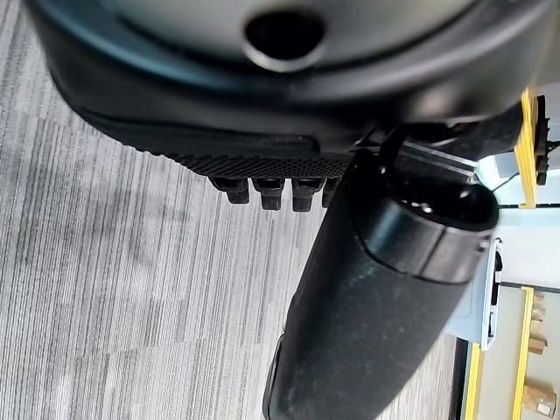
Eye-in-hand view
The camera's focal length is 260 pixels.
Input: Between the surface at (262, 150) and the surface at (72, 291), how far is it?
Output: 60.3 centimetres
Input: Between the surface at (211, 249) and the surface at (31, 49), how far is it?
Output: 49.4 centimetres
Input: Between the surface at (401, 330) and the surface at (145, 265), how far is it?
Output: 62.0 centimetres
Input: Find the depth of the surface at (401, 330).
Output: 6.8 centimetres
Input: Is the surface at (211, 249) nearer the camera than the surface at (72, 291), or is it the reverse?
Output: the surface at (72, 291)
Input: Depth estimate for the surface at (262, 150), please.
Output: 6.5 centimetres
